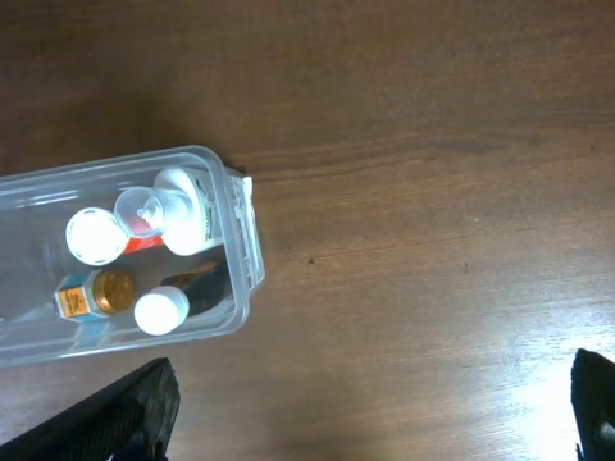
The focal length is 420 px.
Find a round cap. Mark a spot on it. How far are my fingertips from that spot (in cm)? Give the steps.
Where the fingertips would meet: pixel (356, 381), depth ≈ 9.5 cm
Round cap: pixel (160, 309), depth ≈ 27.5 cm
Forward = object depth − fingertip depth = 27.5 − 9.5 = 18.0 cm
Right of the fingertips ≈ -13.1 cm
Down from the fingertips ≈ 1.8 cm
Straight-line distance = √(forward² + right² + down²) = √(18.0² + (-13.1)² + 1.8²) = 22.3 cm
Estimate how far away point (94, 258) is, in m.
0.249
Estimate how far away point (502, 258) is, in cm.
37.9
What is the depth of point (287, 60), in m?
0.372
